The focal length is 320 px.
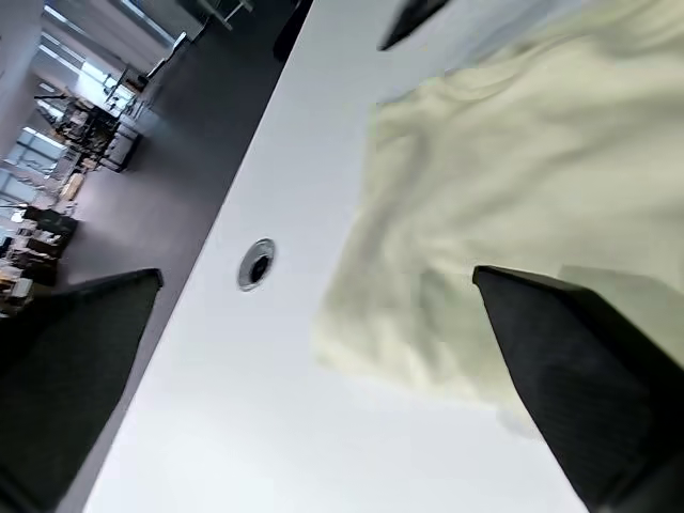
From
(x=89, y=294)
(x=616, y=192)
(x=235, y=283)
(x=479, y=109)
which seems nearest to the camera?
(x=89, y=294)

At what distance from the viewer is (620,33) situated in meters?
0.188

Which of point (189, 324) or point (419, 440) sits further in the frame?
point (189, 324)

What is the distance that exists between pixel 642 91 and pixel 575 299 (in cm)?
18.1

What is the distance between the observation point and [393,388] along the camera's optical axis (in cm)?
19.3

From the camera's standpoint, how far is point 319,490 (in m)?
0.200

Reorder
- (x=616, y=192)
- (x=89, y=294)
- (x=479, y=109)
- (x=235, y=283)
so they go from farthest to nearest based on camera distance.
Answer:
(x=235, y=283), (x=479, y=109), (x=616, y=192), (x=89, y=294)

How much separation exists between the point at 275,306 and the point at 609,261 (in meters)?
0.261

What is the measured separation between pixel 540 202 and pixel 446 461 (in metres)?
0.144

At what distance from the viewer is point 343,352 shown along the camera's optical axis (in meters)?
0.234

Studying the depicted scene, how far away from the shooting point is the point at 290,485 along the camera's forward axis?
0.217 m

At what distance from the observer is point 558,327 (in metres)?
0.062

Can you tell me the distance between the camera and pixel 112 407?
0.247 ft

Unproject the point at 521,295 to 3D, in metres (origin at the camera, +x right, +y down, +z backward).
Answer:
(0.041, 0.006, -0.075)

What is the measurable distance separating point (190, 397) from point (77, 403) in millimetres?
339

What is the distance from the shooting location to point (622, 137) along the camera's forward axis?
6.38 inches

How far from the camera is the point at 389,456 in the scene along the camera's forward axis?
7.01 inches

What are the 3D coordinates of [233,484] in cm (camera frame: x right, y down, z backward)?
(-8.5, 16.8, -25.4)

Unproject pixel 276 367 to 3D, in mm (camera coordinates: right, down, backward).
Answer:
(-57, 84, -281)

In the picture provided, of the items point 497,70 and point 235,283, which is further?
point 235,283

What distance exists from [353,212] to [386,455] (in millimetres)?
200

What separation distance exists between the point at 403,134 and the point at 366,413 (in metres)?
0.239

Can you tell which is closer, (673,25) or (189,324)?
(673,25)
